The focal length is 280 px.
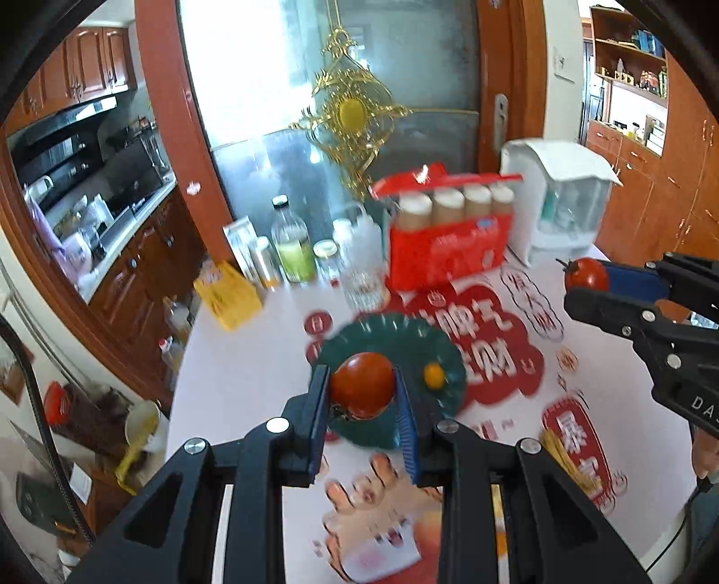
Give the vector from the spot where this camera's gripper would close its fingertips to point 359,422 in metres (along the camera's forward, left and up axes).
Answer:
(0.242, -0.002, -0.134)

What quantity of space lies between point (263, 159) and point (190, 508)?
1.966ft

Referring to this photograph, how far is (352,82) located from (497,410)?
0.638 m

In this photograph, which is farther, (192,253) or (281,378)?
(192,253)

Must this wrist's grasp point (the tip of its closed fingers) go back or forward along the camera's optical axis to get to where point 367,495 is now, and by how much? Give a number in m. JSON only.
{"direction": "forward", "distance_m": 0.177}

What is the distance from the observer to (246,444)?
0.220ft

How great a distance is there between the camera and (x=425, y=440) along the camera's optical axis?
0.073 metres

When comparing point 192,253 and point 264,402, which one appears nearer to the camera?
point 264,402

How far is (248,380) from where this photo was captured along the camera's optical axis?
0.449 metres

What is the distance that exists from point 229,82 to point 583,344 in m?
0.864

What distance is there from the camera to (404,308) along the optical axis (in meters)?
0.527

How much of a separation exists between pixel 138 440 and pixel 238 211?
1.212 metres

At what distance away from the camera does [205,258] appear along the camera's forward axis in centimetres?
193.1

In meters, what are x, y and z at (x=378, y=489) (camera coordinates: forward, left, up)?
(0.311, -0.027, -0.249)

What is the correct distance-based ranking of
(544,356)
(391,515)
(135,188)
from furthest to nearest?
1. (135,188)
2. (544,356)
3. (391,515)

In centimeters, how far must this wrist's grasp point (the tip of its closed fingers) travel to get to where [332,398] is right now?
2.4

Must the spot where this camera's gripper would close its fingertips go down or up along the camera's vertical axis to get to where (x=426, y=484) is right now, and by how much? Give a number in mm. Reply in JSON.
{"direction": "down", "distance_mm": 17}

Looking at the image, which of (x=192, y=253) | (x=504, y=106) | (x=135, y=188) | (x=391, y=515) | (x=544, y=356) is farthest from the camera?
(x=192, y=253)

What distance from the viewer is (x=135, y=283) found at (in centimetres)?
109.3

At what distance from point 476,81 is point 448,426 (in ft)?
2.200

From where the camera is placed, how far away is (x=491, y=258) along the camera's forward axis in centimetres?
54.3

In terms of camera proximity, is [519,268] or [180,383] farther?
[519,268]

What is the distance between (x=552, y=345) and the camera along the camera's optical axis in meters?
0.424

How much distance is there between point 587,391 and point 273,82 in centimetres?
81.4

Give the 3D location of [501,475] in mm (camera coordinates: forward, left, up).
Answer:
(61, -41, -49)

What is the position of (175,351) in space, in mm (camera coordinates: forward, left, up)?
(1221, 967, -249)

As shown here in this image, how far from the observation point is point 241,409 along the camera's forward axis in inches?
16.17
